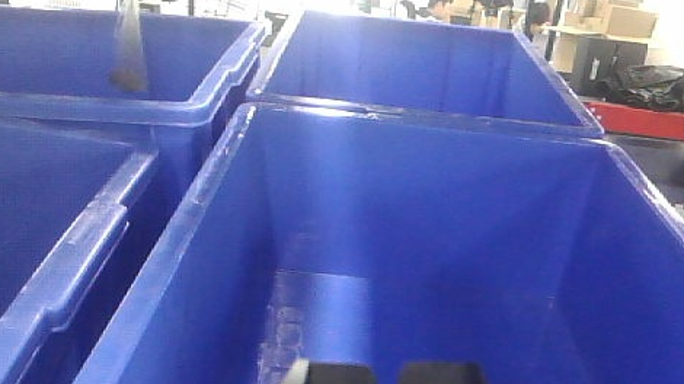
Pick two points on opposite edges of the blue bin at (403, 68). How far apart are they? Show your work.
Physical size ~ 34.0 cm
Endpoints: (271, 52), (568, 88)
Apparent size = sqrt((568 - 271)**2 + (88 - 52)**2) = 299 px
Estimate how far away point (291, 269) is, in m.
0.711
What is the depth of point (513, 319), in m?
0.680
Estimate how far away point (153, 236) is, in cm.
53.4
